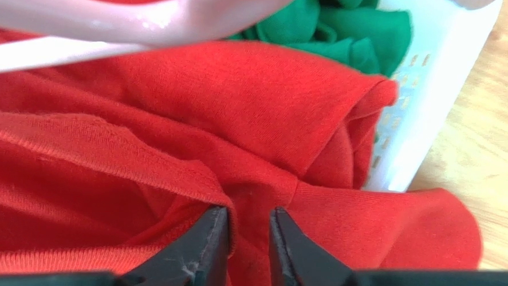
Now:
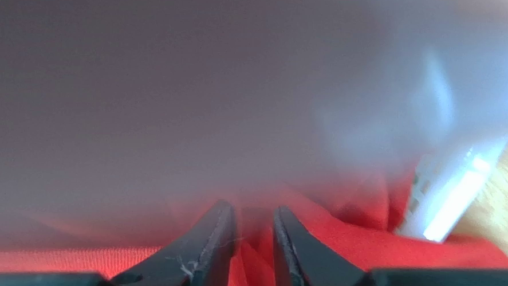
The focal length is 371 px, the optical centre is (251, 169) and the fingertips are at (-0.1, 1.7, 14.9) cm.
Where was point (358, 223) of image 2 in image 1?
[326, 184]
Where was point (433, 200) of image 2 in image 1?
[392, 151]
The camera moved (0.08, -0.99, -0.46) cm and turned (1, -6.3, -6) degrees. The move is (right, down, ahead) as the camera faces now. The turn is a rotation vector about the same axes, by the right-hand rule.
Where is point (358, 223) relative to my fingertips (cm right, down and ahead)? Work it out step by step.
In image 1: (326, 184)
Lens distortion: small
With the camera's turn undone = (326, 184) rotated by (-1, 6.3, 6) degrees = (367, 201)
Parallax in y = 201 - 223 = -22 px
Pixels from centre = 201 - 169 = 32 px
Depth = (focal length * move down - pixels from centre * move ahead) / parallax = (371 * (-0.99) - 32 * (-0.46)) / (-22) = (-367.29 - (-14.72)) / (-22) = -352.57 / (-22) = 16.0 cm
Right of the camera = (x - centre x) * depth / focal length = (358 - 251) * 16.0 / 371 = 4.6 cm
Down from the camera = (y - centre y) * depth / focal length = (223 - 169) * 16.0 / 371 = 2.3 cm
From the fingertips = (right, down, depth) - fingertips = (4.6, 2.3, 16.0) - (-0.1, 1.7, 14.9) = (4.7, 0.6, 1.1) cm
Is that point where the fingertips would close? maybe
